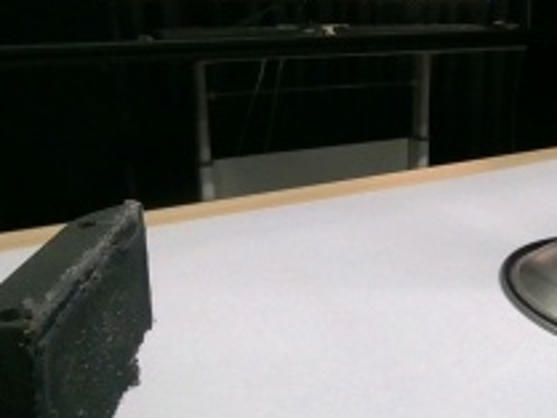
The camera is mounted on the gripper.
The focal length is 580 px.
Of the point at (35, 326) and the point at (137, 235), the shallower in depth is the point at (35, 326).
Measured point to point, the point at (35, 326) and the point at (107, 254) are 2.0 cm apart.
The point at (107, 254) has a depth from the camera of 8.5 cm.
